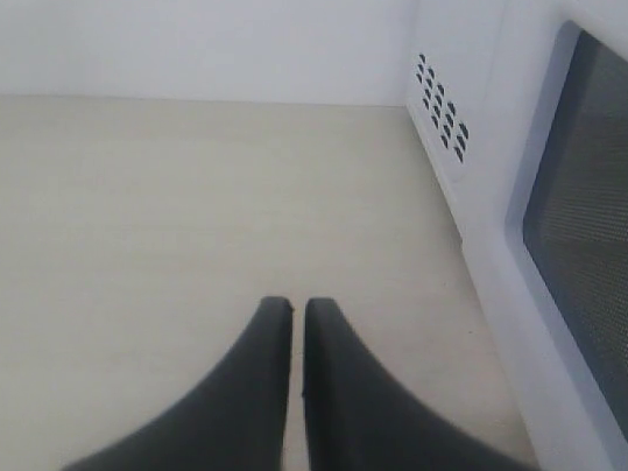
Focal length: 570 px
Out of the spot at pixel column 259, row 55 and the spot at pixel column 51, row 199, closest to the camera is the spot at pixel column 51, row 199.
Out of the spot at pixel column 374, row 69 and the spot at pixel column 216, row 264, closest to the camera is the spot at pixel column 216, row 264.
Out of the spot at pixel column 348, row 289 and the spot at pixel column 572, row 155, closest to the camera is the spot at pixel column 572, row 155.
The depth at the spot at pixel column 522, row 219 is 353 millimetres.
